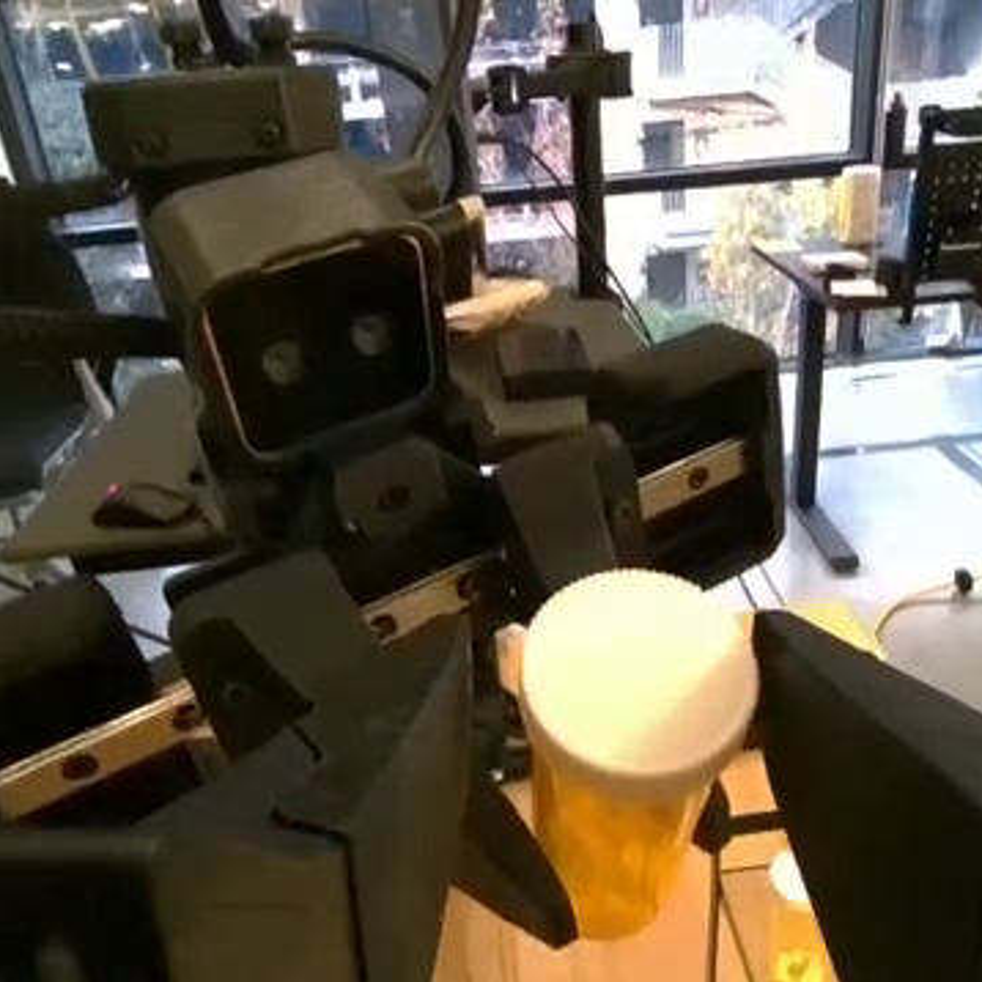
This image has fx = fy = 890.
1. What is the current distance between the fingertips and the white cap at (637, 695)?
My estimate: 1.1 cm.
